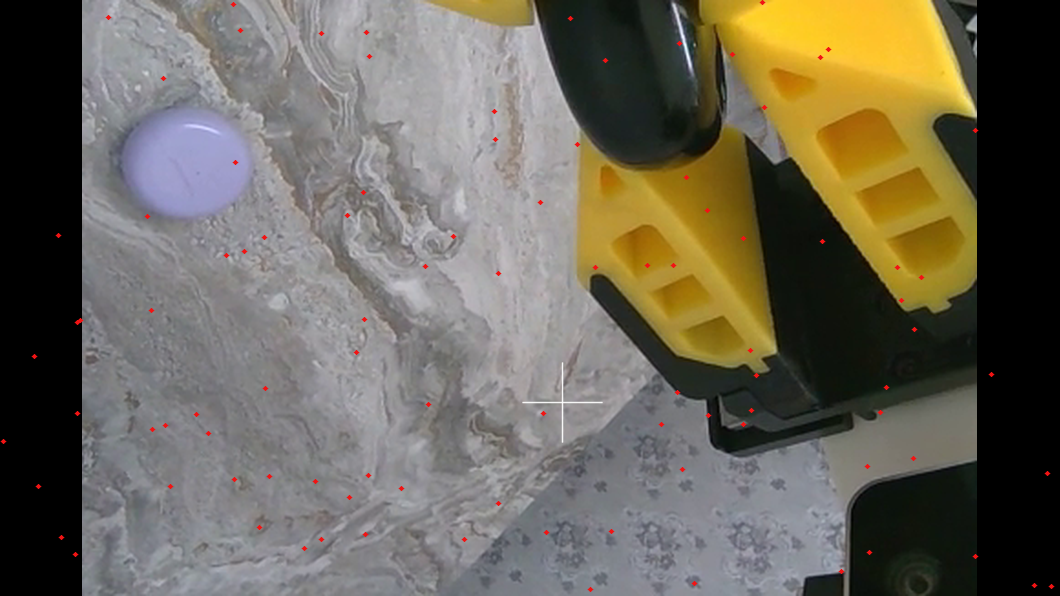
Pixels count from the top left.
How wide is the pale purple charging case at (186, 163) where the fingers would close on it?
5.0 centimetres.
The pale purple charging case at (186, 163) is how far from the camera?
29.8 centimetres.
